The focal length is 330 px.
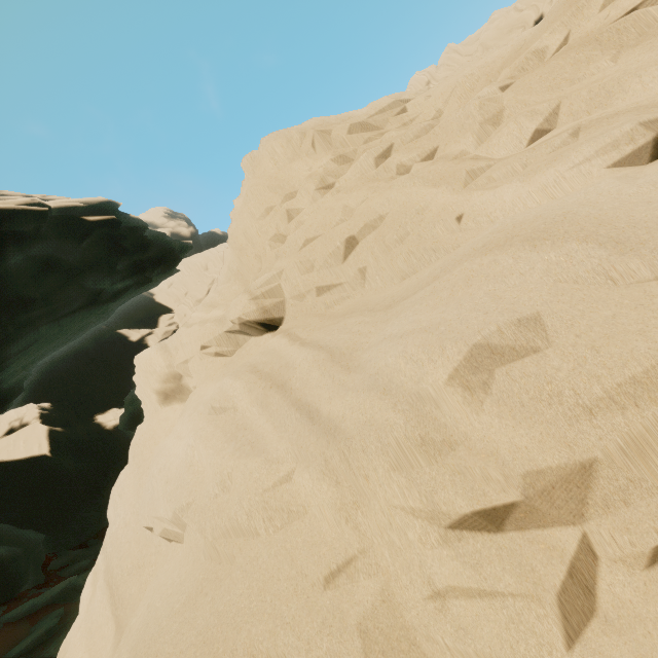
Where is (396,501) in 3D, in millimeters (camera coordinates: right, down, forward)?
(375, 959, 1833)

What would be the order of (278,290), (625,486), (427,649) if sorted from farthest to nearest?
(278,290)
(427,649)
(625,486)

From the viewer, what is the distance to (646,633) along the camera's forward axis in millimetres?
1387

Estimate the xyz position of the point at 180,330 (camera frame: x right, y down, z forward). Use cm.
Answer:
(-253, 3, 560)

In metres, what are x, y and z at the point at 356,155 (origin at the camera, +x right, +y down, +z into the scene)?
(0.40, -2.56, 4.86)

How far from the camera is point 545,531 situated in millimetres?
1603

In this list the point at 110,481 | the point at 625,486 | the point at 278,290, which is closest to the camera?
the point at 625,486

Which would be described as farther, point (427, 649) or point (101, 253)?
point (101, 253)

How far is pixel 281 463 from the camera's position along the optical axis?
2.44 meters

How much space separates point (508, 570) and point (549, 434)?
697 millimetres

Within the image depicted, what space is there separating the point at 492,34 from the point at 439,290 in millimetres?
56081

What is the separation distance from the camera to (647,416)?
140cm

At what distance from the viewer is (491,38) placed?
40.6 metres

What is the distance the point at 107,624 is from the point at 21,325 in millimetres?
13346

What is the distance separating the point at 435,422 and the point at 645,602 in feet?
3.60

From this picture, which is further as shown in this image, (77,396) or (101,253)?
(77,396)

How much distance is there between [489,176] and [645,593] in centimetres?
300

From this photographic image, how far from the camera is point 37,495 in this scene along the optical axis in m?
26.6

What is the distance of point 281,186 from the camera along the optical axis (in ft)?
17.7

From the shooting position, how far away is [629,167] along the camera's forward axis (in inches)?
90.7

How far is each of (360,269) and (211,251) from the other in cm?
7503

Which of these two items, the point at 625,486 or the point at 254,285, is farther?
the point at 254,285

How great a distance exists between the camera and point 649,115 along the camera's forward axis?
2254mm
